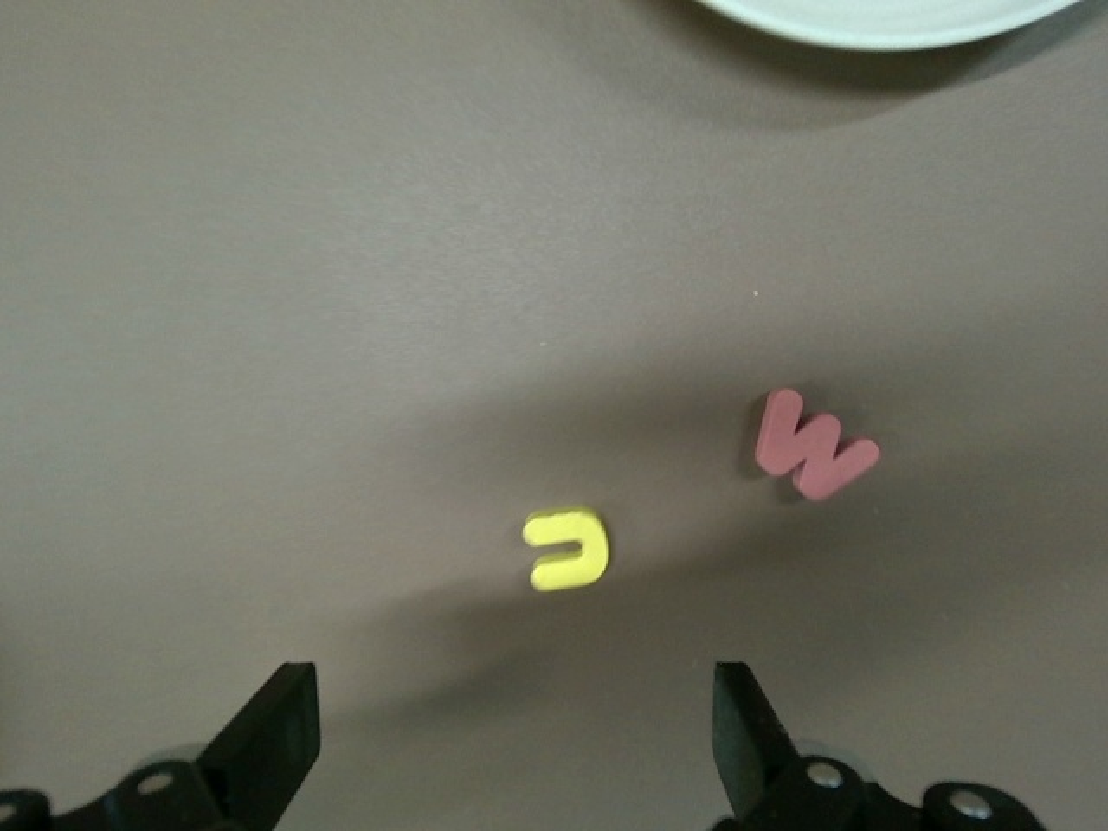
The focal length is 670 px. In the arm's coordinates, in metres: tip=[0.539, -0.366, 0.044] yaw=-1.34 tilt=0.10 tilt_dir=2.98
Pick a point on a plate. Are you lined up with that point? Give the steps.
Plate: pixel (840, 33)
Where the gripper would land: (532, 592)
Gap right in the picture ≈ 0.081 m
Gap up in the picture ≈ 0.154 m
Picture right, in the arm's axes = (cos(yaw), sin(yaw)) = (cos(-1.34), sin(-1.34)) = (0.229, -0.973)
Picture up, in the arm's axes = (-sin(yaw), cos(yaw)) = (0.973, 0.229)
Move = gap right × picture right + gap up × picture up = 0.081 × (0.229, -0.973) + 0.154 × (0.973, 0.229) = (0.168, -0.044) m
New position = tip + move = (0.539, -0.366) + (0.168, -0.044) = (0.707, -0.410) m
Length of the move = √(0.168² + (-0.044)²) = 0.174 m
Lined up (within 0.02 m)? 0.174 ≥ 0.02, so no
